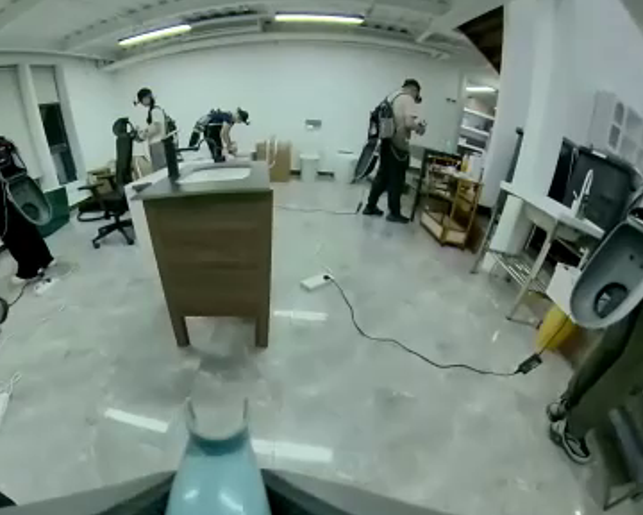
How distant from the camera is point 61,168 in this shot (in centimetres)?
317.2

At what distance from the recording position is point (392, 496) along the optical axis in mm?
723

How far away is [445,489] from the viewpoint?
0.77m

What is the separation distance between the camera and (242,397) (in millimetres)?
963

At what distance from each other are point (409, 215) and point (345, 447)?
127.22 inches

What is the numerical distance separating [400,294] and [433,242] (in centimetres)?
131.3

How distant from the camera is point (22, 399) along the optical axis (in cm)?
62.0

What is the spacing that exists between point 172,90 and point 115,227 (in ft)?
11.08

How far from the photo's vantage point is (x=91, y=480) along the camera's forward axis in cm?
48.0

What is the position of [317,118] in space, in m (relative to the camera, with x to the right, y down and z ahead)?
(0.021, -2.465, 4.961)

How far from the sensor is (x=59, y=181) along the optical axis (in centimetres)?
315.5

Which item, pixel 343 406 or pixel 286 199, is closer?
pixel 343 406

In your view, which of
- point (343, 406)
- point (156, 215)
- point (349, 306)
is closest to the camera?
point (156, 215)

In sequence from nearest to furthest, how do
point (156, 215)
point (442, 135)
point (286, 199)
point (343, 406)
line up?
point (156, 215) → point (343, 406) → point (286, 199) → point (442, 135)

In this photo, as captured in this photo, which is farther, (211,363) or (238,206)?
(211,363)

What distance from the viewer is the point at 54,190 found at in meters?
2.46

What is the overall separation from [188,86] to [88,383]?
5111mm

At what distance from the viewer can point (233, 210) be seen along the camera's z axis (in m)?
0.92

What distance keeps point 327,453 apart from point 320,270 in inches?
53.21

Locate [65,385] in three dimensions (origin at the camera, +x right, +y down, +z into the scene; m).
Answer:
(-1.159, 0.538, 0.772)

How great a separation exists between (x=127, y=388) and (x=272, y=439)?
68.4 centimetres

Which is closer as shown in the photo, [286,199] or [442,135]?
[286,199]

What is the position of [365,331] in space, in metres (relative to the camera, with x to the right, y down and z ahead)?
(0.250, 0.392, 1.493)
